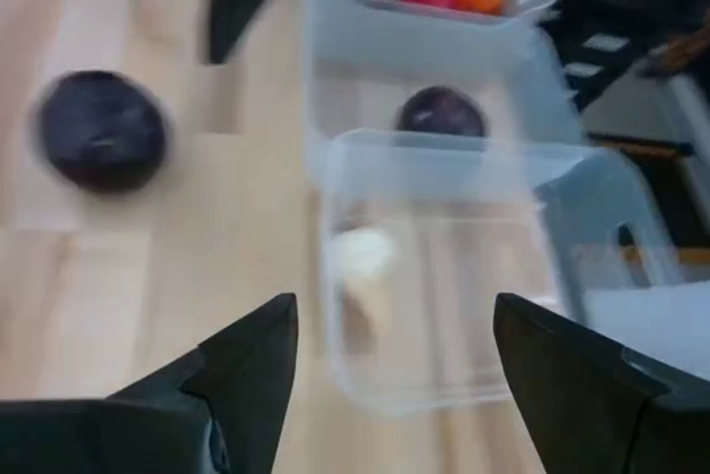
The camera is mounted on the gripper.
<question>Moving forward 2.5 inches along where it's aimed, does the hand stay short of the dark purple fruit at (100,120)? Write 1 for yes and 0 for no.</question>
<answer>1</answer>
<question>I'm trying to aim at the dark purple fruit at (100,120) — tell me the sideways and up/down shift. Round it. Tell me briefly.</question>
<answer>6 inches left and 2 inches up should do it.</answer>
